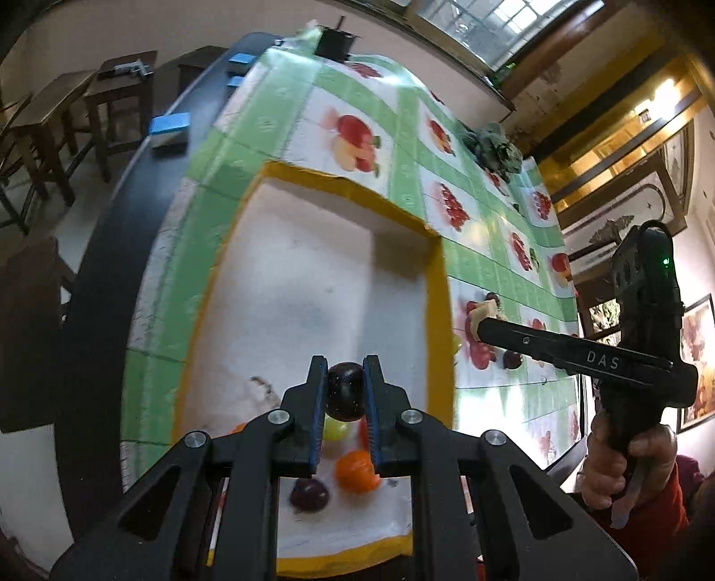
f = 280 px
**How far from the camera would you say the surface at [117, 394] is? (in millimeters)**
128 mm

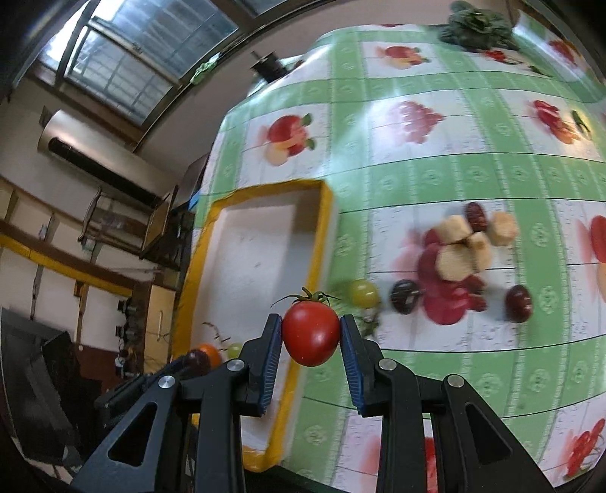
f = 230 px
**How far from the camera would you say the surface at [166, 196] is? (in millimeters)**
1438 mm

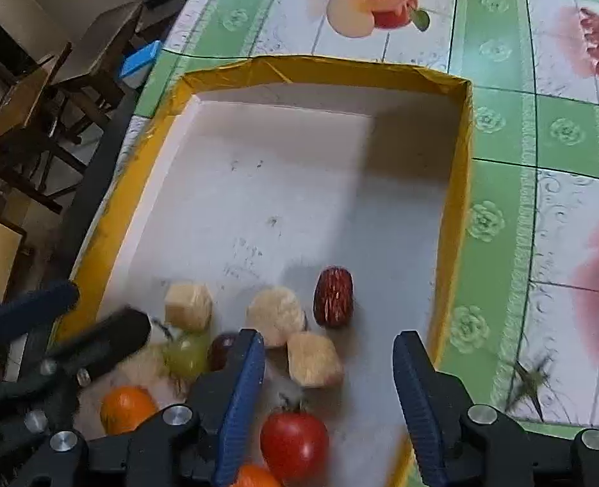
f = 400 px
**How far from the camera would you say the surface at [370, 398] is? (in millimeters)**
174 mm

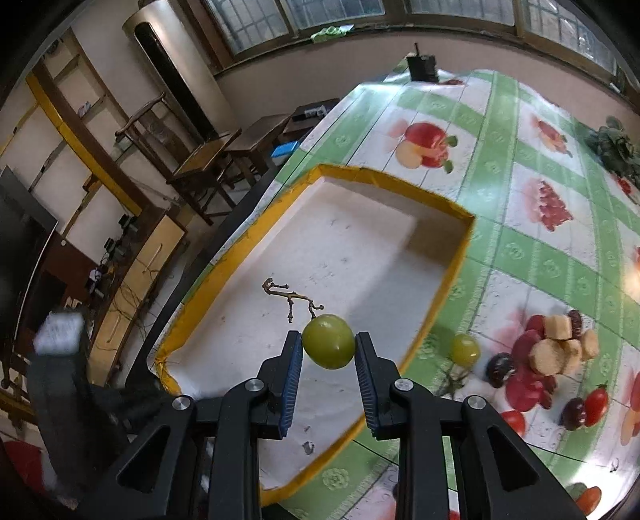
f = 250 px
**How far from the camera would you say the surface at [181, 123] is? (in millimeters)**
1213 mm

